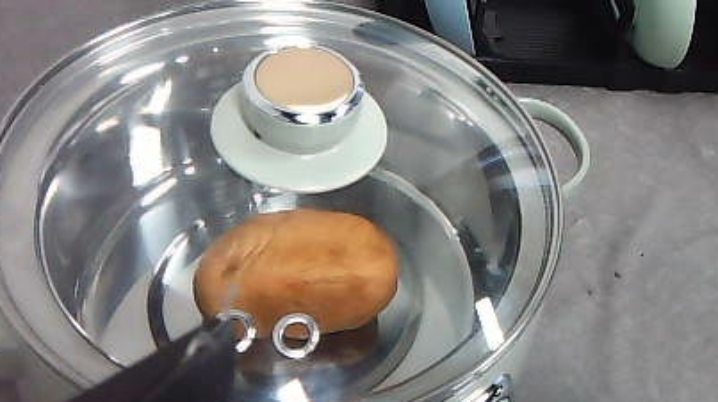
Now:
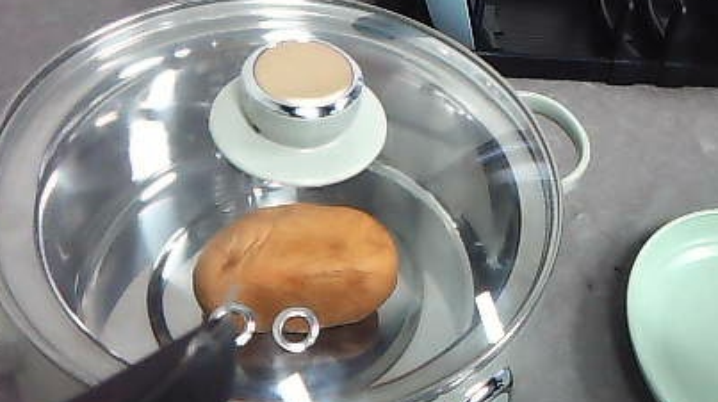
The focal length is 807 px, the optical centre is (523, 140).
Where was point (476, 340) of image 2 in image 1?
[476, 346]
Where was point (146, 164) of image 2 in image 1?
[147, 169]
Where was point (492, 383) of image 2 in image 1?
[492, 389]
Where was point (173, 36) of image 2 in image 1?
[174, 42]
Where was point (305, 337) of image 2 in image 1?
[305, 343]
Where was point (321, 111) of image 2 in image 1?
[322, 117]
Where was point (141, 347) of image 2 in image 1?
[140, 351]
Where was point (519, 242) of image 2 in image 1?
[519, 248]
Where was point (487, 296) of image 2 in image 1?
[487, 302]
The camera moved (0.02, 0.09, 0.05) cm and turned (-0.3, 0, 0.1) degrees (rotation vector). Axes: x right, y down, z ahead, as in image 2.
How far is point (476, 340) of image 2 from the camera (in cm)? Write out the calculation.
Match in image 1: (476, 346)
Lens distortion: small
Without the rotation = (476, 346) rotated by (0.3, 0, -0.1) degrees = (476, 342)
Parallax in y = 342 - 340 = 2 px, too small to triangulate
Depth by eye ~ 32.9 cm
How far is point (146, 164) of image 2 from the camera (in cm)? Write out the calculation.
Match in image 1: (147, 169)
Lens distortion: small
Without the rotation = (147, 169) rotated by (0.3, 0, -0.1) degrees = (147, 165)
Parallax in x = 147 - 146 = 1 px, too small to triangulate
Depth by eye ~ 40.5 cm
